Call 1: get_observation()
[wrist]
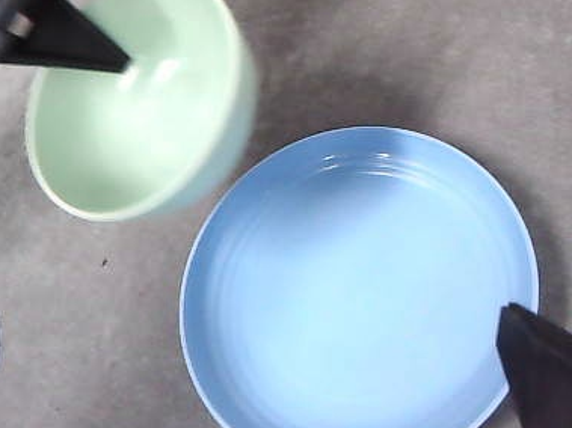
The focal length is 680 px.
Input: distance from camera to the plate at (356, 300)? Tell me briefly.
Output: Approximately 39.1 centimetres.
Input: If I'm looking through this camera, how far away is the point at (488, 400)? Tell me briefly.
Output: Looks like 33.2 centimetres.
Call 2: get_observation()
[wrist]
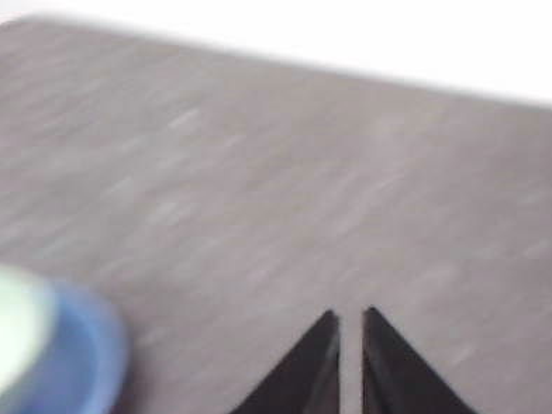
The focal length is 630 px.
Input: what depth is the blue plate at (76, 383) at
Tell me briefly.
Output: Depth: 41.3 centimetres.
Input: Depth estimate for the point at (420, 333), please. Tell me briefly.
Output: The camera is 43.9 centimetres from the point at (420, 333).
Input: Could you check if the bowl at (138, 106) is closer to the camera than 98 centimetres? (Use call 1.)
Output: Yep.
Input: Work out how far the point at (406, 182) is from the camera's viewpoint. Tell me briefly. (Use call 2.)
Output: About 59.4 centimetres from the camera.
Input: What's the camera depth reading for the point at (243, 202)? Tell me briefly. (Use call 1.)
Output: 42.3 centimetres from the camera.
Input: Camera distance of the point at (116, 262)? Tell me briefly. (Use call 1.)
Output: The camera is 46.6 centimetres from the point at (116, 262).
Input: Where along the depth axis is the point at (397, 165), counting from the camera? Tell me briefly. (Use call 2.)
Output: Somewhere near 61.9 centimetres.
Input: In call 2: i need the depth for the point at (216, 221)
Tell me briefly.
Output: 56.0 centimetres from the camera.
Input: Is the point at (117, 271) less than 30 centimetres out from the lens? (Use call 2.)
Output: Nope.
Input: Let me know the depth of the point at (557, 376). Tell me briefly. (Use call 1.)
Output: The camera is 10.5 centimetres from the point at (557, 376).
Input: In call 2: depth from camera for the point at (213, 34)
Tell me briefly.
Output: Around 88.5 centimetres.
